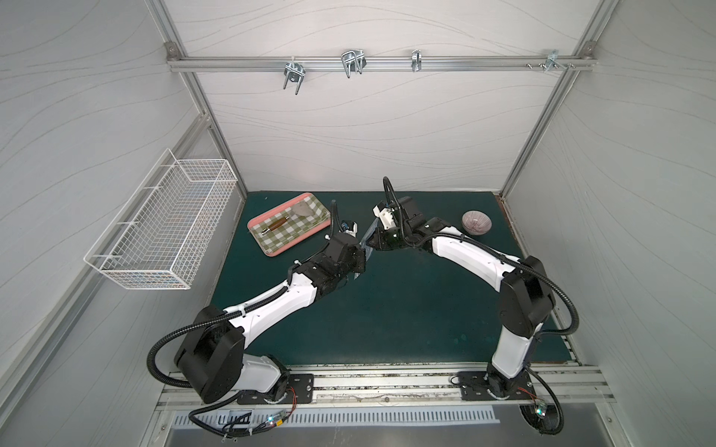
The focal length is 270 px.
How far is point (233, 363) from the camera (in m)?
0.42
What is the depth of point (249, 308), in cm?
46.4
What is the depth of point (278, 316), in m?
0.51
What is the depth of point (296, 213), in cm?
113.2
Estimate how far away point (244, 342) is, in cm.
43.0
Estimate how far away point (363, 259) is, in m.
0.75
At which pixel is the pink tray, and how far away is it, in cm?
(275, 230), 109.3 cm
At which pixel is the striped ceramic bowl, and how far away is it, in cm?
(476, 222), 111.6 cm
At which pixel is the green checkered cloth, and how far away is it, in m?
(295, 220), 1.132 m
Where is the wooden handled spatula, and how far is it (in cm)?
(301, 208), 115.7 cm
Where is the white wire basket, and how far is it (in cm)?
(184, 202), 77.0 cm
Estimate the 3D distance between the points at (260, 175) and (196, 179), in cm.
37.1
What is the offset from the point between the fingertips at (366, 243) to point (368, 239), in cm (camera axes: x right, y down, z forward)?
0.6, -1.5, -2.2
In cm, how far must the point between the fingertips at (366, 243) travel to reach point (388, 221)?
10.7
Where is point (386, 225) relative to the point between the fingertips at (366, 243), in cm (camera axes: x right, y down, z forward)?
5.7, -5.8, -7.4
